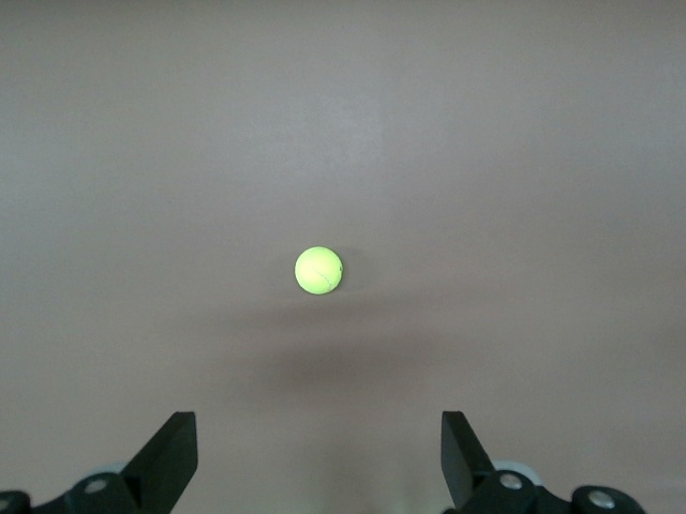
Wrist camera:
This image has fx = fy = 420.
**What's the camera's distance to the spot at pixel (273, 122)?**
roughly 0.573 m

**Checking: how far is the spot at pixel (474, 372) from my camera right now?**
roughly 0.633 m

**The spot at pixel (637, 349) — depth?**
roughly 0.630 m

